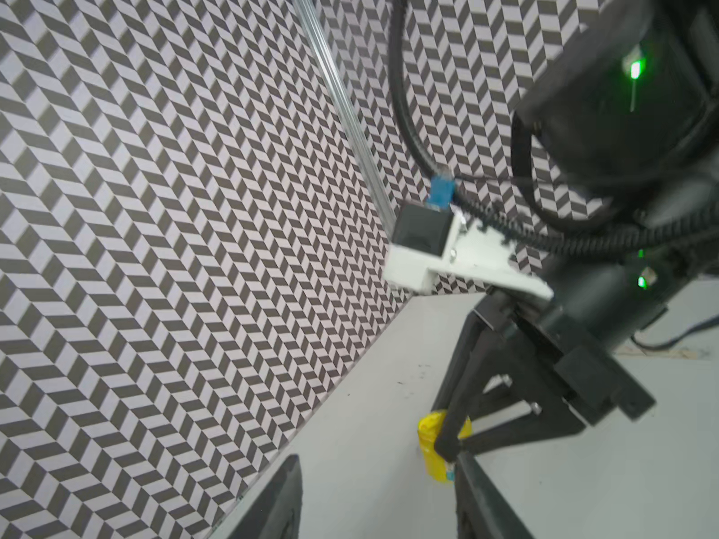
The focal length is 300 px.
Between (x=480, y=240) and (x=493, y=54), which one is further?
(x=493, y=54)

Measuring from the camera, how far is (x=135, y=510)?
0.424 metres

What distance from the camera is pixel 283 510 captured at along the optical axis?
71 mm

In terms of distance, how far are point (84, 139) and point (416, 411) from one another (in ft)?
2.032

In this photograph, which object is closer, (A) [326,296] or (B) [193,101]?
(B) [193,101]

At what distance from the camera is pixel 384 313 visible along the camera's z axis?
2.742 ft

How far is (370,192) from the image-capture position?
831 millimetres

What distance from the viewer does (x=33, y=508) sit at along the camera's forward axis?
0.359 m

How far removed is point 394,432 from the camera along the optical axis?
48.2cm

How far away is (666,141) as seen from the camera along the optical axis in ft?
0.434

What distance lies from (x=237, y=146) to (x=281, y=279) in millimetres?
251

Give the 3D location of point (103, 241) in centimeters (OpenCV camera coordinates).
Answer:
(-36.0, -3.5, 43.3)

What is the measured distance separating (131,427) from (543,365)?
54.1cm

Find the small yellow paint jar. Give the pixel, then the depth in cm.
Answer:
(428, 452), 19.1 cm

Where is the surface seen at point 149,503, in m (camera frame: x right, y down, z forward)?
(-0.317, 0.330, 0.435)

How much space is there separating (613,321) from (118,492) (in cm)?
60.7

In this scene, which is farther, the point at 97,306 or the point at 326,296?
the point at 326,296

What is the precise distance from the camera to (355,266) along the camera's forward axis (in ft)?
2.548
